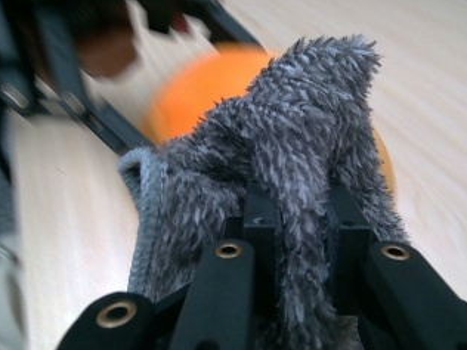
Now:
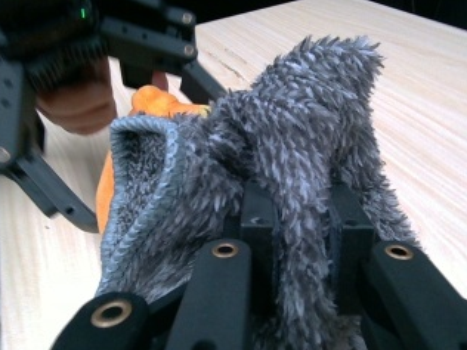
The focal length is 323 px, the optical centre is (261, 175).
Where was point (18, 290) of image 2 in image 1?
[34, 223]
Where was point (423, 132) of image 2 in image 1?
[432, 101]
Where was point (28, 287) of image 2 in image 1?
[43, 221]
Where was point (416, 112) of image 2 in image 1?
[426, 82]
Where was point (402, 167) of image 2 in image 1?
[407, 133]
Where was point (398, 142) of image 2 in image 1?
[405, 109]
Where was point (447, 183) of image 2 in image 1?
[450, 151]
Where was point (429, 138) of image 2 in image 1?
[437, 107]
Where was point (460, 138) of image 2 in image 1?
out of view
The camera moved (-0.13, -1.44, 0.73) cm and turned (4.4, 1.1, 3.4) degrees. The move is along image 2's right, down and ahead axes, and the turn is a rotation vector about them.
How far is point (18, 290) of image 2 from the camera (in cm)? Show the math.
In image 1: (34, 223)
Lens distortion: small
With the camera's turn undone = (34, 223) rotated by (-4.4, -1.1, -3.4) degrees = (25, 264)
Shift in y = 264 - 290 = -26 px
Pixels from centre = 264 - 175 = 89 px
Depth = (focal length × move down - pixels from centre × move ahead) / shift = (323 × (-1.44) - 89 × 0.73) / (-26) = (-465.12 - 64.97) / (-26) = -530.09 / (-26) = 20.4 cm
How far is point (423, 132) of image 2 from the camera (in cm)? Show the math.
In image 1: (432, 101)
Lens distortion: small
With the camera's turn undone = (432, 101) rotated by (-4.4, -1.1, -3.4) degrees = (418, 118)
Shift in y = 118 - 132 = -14 px
Pixels from centre = 118 - 175 = -57 px
Depth = (focal length × move down - pixels from centre × move ahead) / shift = (323 × (-1.44) - (-57) × 0.73) / (-14) = (-465.12 - (-41.61)) / (-14) = -423.51 / (-14) = 30.3 cm
